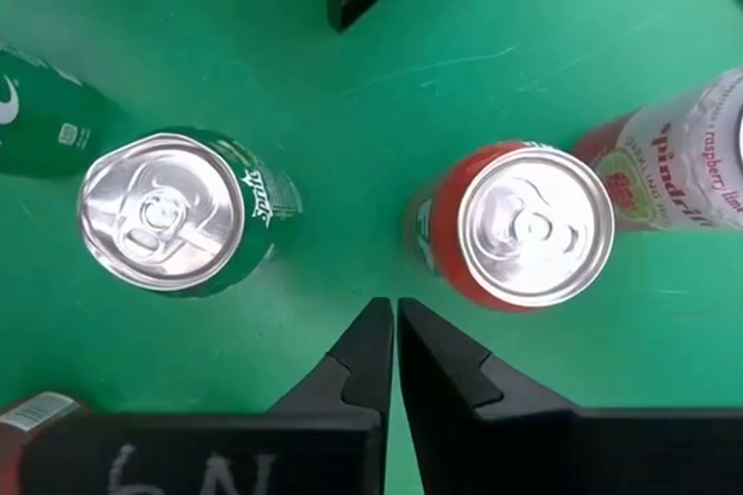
Which side of the red can at pixel (509,227), right or left in the camera view, faces away from the green can at pixel (189,212)?
[A] left
[B] right
=> [B]
Is the horizontal gap from the red can at pixel (509,227) to the left edge bigger than half the image width?
[A] no
[B] yes
=> [B]
If the camera photo were rotated 180 degrees, which side of the green can at pixel (189,212) would the pale can at pixel (696,158) appear on: left or right?
[A] left
[B] right
=> [A]
